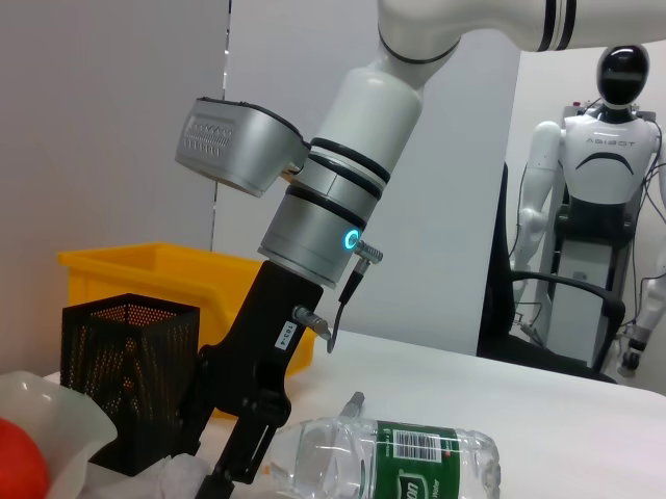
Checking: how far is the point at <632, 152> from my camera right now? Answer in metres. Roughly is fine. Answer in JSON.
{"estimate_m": 2.09}
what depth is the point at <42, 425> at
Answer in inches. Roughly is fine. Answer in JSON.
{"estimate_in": 17}
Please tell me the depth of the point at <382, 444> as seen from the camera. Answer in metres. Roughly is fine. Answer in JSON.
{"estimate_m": 0.41}
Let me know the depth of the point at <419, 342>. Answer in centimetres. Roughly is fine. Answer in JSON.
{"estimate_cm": 89}
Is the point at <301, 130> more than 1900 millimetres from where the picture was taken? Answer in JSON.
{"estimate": false}
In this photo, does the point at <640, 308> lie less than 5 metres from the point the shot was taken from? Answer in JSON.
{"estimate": true}
